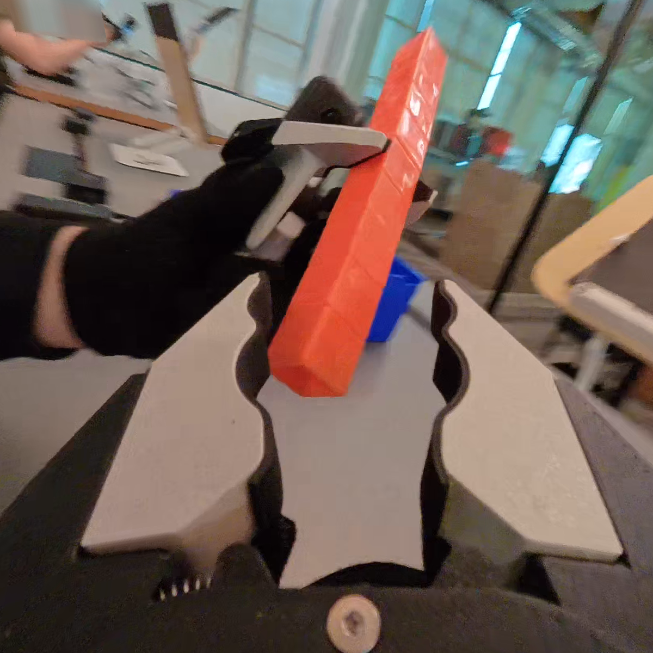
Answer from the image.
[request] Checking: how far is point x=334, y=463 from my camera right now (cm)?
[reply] Close to 36.3 cm.
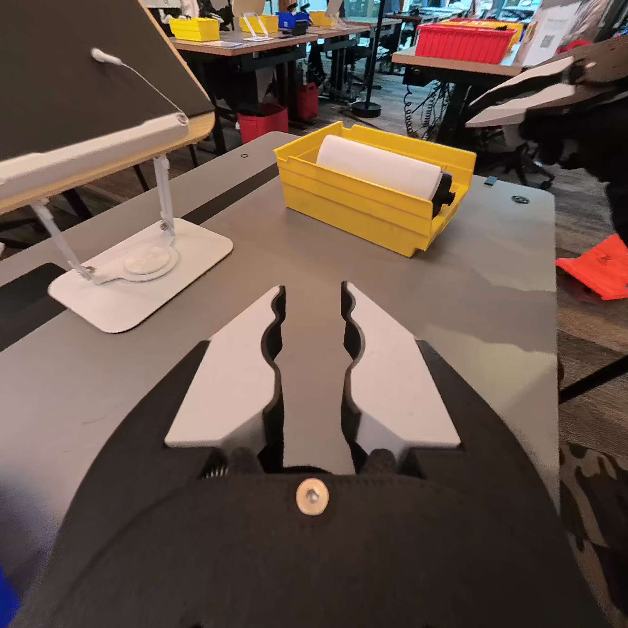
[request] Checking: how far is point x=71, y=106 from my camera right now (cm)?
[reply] Close to 25.5 cm.
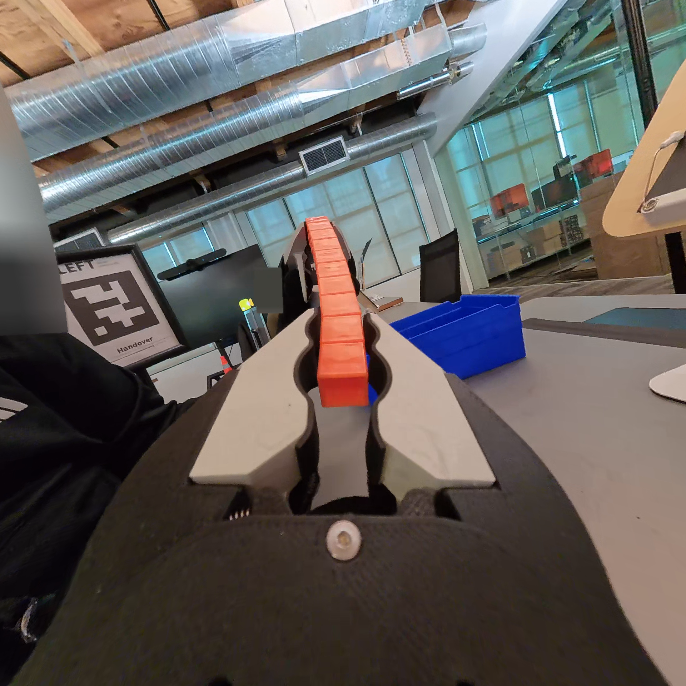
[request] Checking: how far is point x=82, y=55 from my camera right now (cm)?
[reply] Close to 218.1 cm.
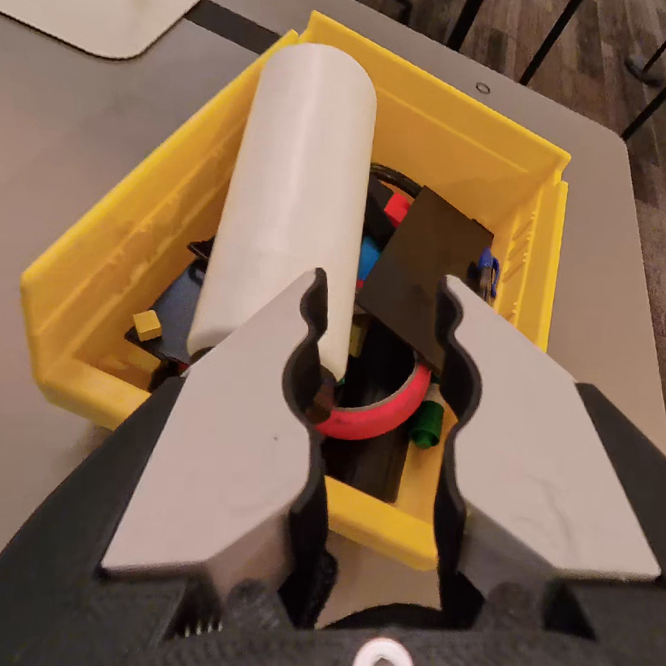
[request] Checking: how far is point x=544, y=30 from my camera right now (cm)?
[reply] Close to 244.2 cm.
